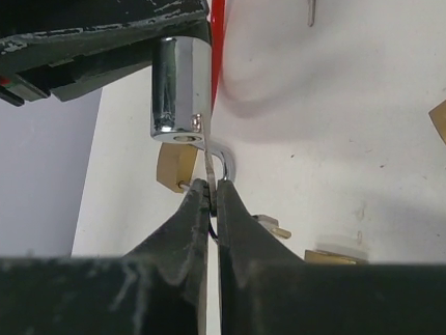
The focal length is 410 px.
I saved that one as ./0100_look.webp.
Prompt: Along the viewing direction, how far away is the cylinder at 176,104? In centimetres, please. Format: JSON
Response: {"estimate_cm": 16.0}

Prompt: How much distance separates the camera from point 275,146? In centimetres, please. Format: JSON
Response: {"estimate_cm": 28.6}

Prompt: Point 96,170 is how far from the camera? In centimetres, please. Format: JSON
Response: {"estimate_cm": 63.3}

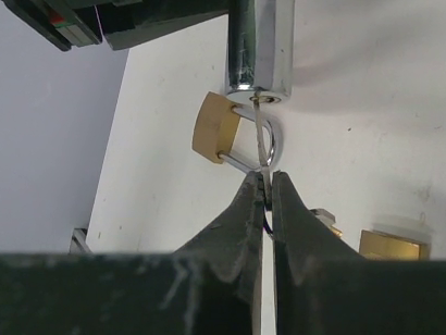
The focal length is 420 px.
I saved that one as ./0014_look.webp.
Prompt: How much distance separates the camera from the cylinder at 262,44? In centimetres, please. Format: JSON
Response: {"estimate_cm": 14.8}

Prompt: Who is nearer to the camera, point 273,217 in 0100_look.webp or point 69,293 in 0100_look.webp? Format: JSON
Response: {"estimate": "point 69,293 in 0100_look.webp"}

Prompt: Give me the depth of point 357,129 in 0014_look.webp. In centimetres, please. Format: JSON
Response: {"estimate_cm": 24.9}

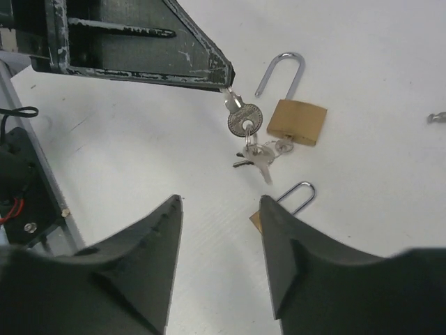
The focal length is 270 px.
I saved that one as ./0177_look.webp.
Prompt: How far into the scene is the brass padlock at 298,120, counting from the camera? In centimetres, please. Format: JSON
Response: {"estimate_cm": 30.2}

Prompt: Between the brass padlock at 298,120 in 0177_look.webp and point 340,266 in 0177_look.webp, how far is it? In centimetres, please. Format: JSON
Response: {"estimate_cm": 27.0}

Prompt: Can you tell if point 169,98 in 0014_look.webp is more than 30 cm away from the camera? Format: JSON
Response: {"estimate": true}

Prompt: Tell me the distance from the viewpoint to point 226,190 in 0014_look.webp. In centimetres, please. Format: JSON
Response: {"estimate_cm": 36.6}

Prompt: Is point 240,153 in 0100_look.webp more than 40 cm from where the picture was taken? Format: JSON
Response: {"estimate": false}

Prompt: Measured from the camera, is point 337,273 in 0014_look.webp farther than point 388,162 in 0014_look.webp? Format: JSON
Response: {"estimate": false}

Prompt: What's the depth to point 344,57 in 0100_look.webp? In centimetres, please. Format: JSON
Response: {"estimate_cm": 24.4}

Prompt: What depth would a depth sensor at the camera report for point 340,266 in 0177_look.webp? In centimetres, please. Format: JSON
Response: {"estimate_cm": 4.9}

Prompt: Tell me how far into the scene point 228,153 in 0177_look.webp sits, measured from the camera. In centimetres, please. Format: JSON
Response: {"estimate_cm": 32.3}

